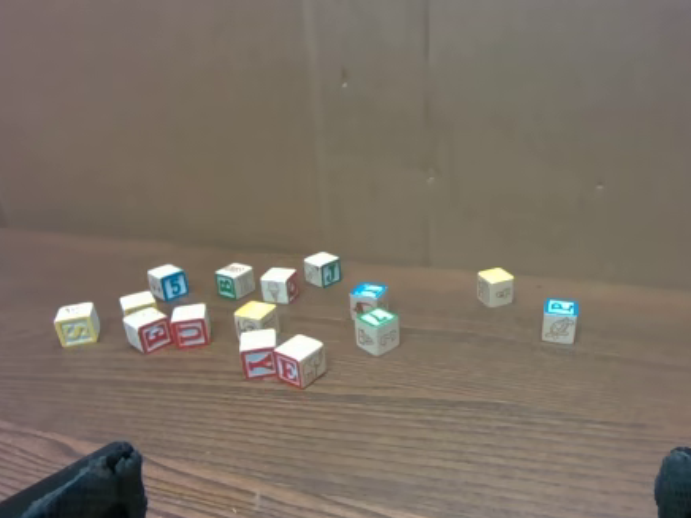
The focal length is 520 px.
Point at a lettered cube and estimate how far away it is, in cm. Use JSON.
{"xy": [76, 322], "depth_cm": 48.9}
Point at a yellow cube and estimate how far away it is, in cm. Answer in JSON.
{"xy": [255, 317], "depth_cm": 47.7}
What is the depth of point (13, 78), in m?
0.74
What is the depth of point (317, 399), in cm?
41.2
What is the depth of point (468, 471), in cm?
33.9
